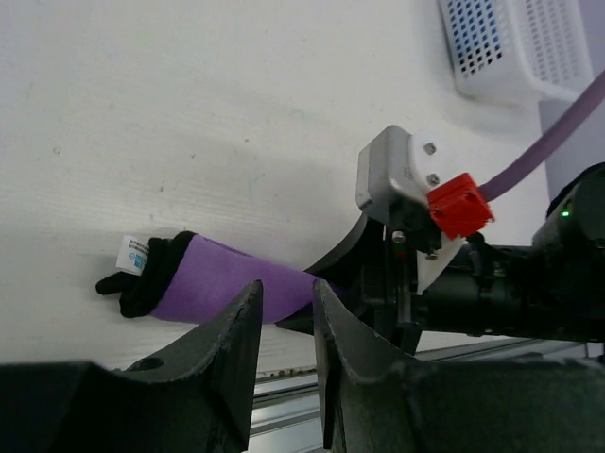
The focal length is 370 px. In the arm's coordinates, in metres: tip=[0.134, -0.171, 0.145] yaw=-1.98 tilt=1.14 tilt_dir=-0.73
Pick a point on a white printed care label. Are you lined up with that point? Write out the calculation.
White printed care label: pixel (133, 254)
Going straight down, the gripper lands at: (202, 294)
Offset right in the picture ≈ -0.039 m
Offset up in the picture ≈ 0.025 m
Picture right, in the arm's axes = (cos(yaw), sin(yaw)) = (cos(-1.98), sin(-1.98)) = (-0.398, -0.917)
Picture up, in the arm's axes = (-sin(yaw), cos(yaw)) = (0.917, -0.398)
Move = offset right × picture right + offset up × picture up = -0.039 × (-0.398, -0.917) + 0.025 × (0.917, -0.398) = (0.038, 0.026) m
New position = tip + move = (0.134, -0.171) + (0.038, 0.026) = (0.172, -0.145) m
Length of the move = √(0.038² + 0.026²) = 0.046 m
Lined up (within 0.02 m)? 0.046 ≥ 0.02, so no
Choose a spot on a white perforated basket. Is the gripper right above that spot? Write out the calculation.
White perforated basket: pixel (517, 49)
Going straight down, the gripper lands at: (202, 294)
Offset right in the picture ≈ 0.330 m
Offset up in the picture ≈ 0.282 m
Picture right, in the arm's axes = (cos(yaw), sin(yaw)) = (cos(-1.98), sin(-1.98)) = (-0.398, -0.917)
Picture up, in the arm's axes = (-sin(yaw), cos(yaw)) = (0.917, -0.398)
Move = offset right × picture right + offset up × picture up = 0.330 × (-0.398, -0.917) + 0.282 × (0.917, -0.398) = (0.127, -0.415) m
New position = tip + move = (0.134, -0.171) + (0.127, -0.415) = (0.261, -0.586) m
Length of the move = √(0.127² + (-0.415)²) = 0.434 m
Lined up (within 0.02 m)? 0.434 ≥ 0.02, so no
